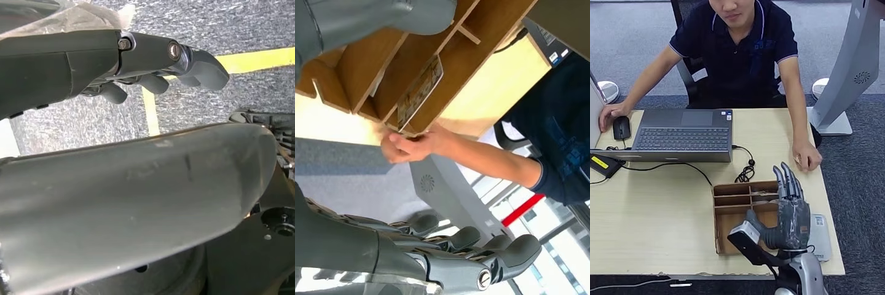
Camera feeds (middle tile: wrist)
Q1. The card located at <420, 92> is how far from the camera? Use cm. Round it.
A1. 19 cm

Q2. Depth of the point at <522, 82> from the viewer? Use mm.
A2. 557 mm

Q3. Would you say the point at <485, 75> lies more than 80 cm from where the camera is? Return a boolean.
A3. false

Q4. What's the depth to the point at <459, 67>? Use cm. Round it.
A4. 21 cm

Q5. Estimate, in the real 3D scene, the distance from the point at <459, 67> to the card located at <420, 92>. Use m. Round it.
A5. 0.05 m

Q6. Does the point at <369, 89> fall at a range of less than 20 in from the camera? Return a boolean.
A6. true

